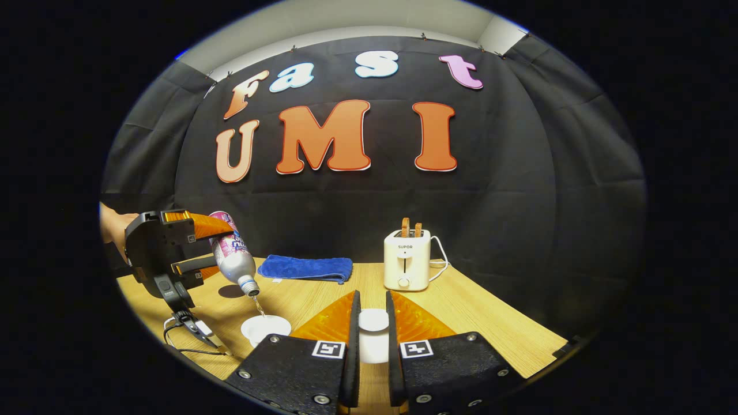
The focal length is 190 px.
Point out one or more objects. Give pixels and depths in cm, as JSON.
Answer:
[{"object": "open teacup", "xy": [266, 329], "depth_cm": 25.0}]

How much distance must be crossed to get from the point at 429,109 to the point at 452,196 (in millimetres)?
377

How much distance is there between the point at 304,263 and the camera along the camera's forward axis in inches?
24.73

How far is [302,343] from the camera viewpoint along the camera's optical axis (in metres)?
0.063

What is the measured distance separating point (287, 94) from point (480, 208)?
3.199 feet

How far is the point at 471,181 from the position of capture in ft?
1.921

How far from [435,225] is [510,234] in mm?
298

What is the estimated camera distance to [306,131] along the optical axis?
24.64 inches

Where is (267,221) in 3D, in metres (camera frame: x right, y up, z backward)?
(-0.428, -0.042, -0.682)

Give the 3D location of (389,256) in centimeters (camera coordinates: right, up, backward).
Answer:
(4.9, -12.8, -46.0)

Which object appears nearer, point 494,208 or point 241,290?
point 241,290

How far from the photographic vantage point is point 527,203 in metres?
0.471

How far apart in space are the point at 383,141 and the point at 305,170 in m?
0.308

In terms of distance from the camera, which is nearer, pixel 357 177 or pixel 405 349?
pixel 405 349

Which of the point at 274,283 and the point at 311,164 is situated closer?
the point at 274,283

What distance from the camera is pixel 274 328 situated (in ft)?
0.854

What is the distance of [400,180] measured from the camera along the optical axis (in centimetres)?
62.8

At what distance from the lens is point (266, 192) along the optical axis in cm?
66.5
